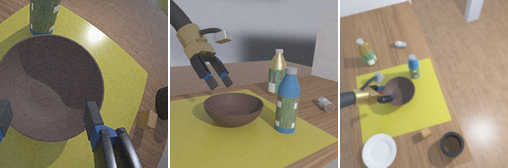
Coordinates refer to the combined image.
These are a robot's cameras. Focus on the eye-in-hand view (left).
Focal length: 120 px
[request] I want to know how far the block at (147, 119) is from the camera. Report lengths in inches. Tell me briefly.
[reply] Somewhere near 9.7 in.
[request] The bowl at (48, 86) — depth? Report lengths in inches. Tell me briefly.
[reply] Somewhere near 8.2 in.
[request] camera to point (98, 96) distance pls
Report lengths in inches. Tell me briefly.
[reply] Roughly 7.6 in.
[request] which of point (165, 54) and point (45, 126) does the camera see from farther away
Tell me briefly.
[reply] Point (165, 54), by depth.
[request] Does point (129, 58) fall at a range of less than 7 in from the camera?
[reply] no
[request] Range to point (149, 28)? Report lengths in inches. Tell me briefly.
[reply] Close to 79.3 in.
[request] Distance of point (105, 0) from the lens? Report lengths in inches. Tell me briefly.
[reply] Around 67.0 in.
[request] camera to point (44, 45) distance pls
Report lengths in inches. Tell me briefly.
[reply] Looks like 7.6 in.
